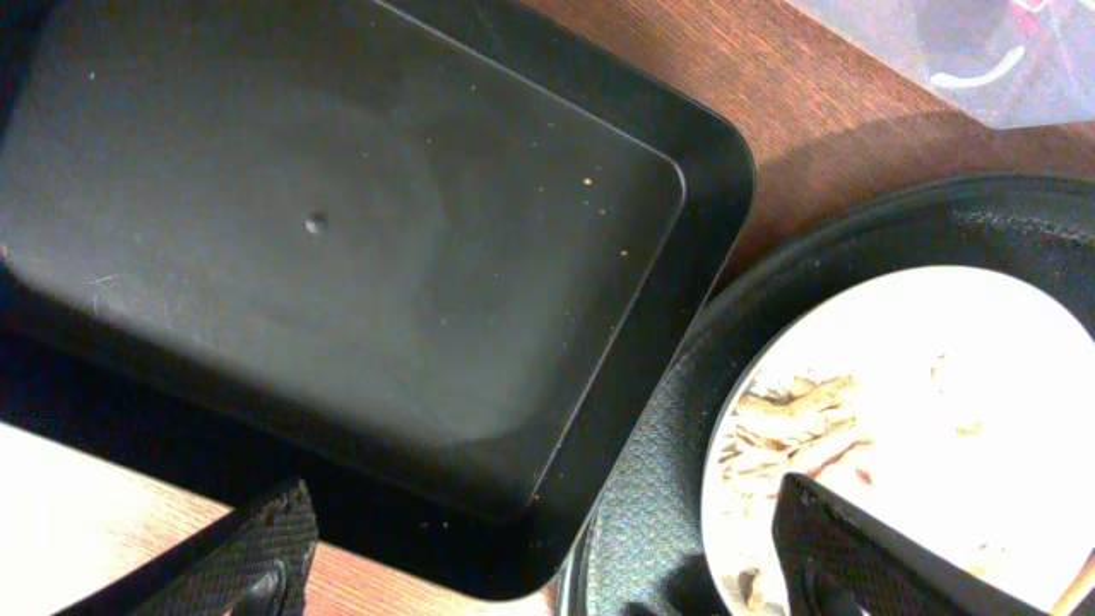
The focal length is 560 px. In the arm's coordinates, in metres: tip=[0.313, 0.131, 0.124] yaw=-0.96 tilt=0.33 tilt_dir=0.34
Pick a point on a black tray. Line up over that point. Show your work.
Black tray: pixel (370, 214)
Going straight down, the gripper lands at: (516, 348)
Offset right in the picture ≈ -0.055 m
Offset up in the picture ≈ 0.053 m
Picture right, in the arm's axes = (cos(yaw), sin(yaw)) = (cos(-0.96), sin(-0.96)) = (0.574, -0.819)
Picture up, in the arm's axes = (-sin(yaw), cos(yaw)) = (0.819, 0.574)
Move = offset right × picture right + offset up × picture up = -0.055 × (0.574, -0.819) + 0.053 × (0.819, 0.574) = (0.012, 0.075) m
New position = tip + move = (0.313, 0.131) + (0.012, 0.075) = (0.325, 0.206) m
Distance to move = √(0.012² + 0.075²) = 0.076 m
Lined up already (within 0.02 m)? 0.076 ≥ 0.02, so no
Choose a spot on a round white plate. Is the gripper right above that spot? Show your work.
Round white plate: pixel (964, 351)
Going straight down, the gripper lands at: (516, 348)
Offset right in the picture ≈ 0.196 m
Offset up in the picture ≈ -0.003 m
Picture right, in the arm's axes = (cos(yaw), sin(yaw)) = (cos(-0.96), sin(-0.96)) = (0.574, -0.819)
Picture up, in the arm's axes = (-sin(yaw), cos(yaw)) = (0.819, 0.574)
Move = offset right × picture right + offset up × picture up = 0.196 × (0.574, -0.819) + (-0.003) × (0.819, 0.574) = (0.110, -0.162) m
New position = tip + move = (0.313, 0.131) + (0.110, -0.162) = (0.423, -0.031) m
Distance to move = √(0.110² + (-0.162)²) = 0.196 m
Lined up (within 0.02 m)? 0.196 ≥ 0.02, so no
